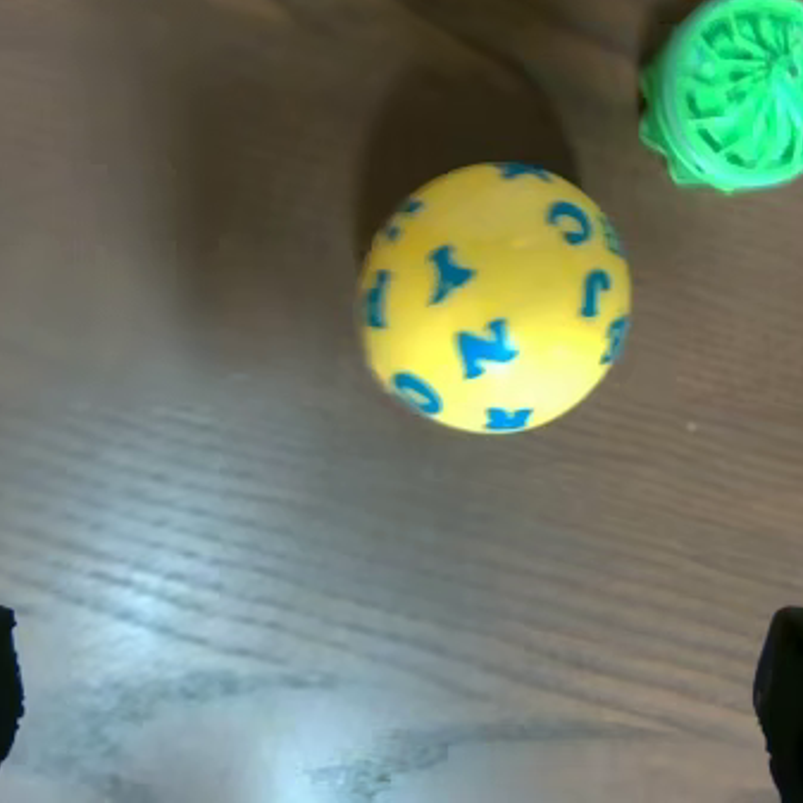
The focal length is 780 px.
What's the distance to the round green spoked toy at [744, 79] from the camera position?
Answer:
20.7 centimeters
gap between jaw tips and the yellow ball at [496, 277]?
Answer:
9.3 centimeters
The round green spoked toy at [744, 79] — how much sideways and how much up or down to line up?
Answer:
right by 10.0 centimeters / up by 5.3 centimeters
